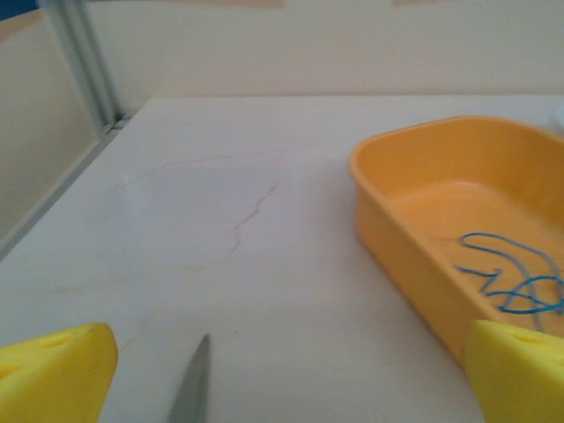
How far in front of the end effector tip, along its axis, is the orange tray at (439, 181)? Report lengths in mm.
212
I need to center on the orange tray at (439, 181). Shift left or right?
right
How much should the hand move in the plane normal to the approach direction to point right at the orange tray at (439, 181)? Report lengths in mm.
right: 133 / down: 34
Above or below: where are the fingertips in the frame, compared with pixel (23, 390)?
above
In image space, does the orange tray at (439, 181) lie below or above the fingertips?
above
